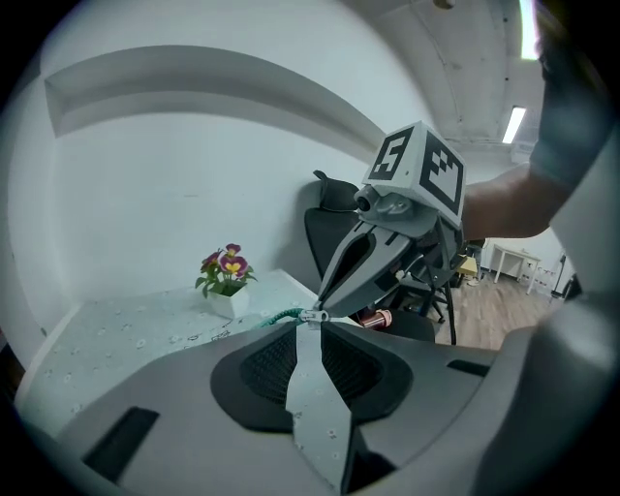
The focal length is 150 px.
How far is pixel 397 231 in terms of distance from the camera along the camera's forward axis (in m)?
0.108

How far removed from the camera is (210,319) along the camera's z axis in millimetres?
271

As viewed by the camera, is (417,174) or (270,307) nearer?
(417,174)

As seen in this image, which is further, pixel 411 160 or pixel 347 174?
pixel 347 174

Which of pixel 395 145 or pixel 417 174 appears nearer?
pixel 417 174

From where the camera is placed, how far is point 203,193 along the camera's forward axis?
0.404m

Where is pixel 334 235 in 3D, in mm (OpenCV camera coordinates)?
(104, -53, 605)

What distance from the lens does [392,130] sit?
2.445 feet

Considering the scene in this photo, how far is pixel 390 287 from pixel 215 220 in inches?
20.93

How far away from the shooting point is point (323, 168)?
68.2cm

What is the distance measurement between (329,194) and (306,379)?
21.82 inches

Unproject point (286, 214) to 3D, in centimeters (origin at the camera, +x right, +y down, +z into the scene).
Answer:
(-10.1, -14.6, 61.5)

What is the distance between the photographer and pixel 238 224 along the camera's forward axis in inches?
19.70

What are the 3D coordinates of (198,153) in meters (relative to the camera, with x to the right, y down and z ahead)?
(-0.365, -0.311, 0.358)

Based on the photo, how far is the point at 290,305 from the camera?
0.353 metres

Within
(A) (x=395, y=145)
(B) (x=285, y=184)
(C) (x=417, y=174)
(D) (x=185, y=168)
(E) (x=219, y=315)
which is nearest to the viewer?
(C) (x=417, y=174)

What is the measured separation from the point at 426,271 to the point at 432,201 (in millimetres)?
83

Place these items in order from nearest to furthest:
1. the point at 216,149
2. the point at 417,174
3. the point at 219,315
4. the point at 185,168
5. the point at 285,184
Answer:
the point at 417,174
the point at 219,315
the point at 185,168
the point at 216,149
the point at 285,184

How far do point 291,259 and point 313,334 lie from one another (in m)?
0.441

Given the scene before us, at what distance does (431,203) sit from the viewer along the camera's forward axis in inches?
3.15

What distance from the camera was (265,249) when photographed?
23.17 inches

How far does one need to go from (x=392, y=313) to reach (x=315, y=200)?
0.756 m

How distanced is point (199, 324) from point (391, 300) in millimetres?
951
